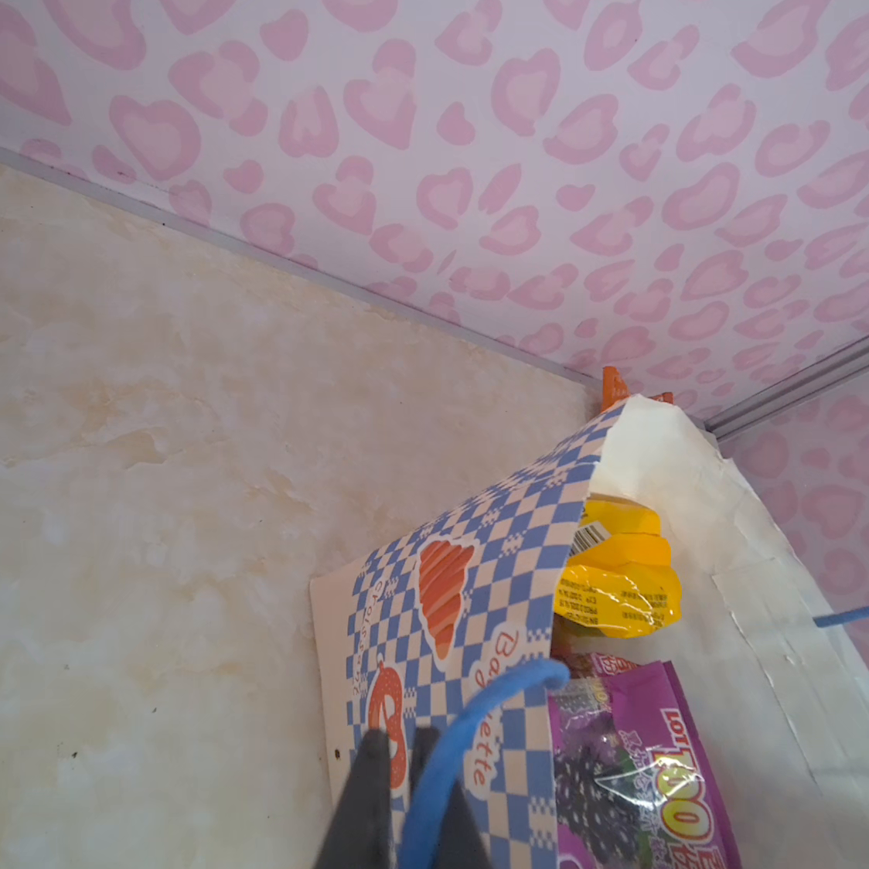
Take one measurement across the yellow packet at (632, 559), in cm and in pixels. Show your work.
Actual size ≈ 8.1 cm
Endpoints: (608, 636), (649, 509)
Size in the image = √((649 − 608)² + (636 − 509)²) = 133 px
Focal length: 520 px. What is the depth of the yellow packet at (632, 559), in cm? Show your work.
Distance from the camera = focal length × actual size / size in the image = 520 × 8.1 / 133 = 31.7 cm
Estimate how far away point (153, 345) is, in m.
0.44
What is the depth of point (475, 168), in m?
0.50
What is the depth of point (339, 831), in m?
0.07
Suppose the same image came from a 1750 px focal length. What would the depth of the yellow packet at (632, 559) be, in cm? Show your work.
Distance from the camera = focal length × actual size / size in the image = 1750 × 8.1 / 133 = 106.6 cm
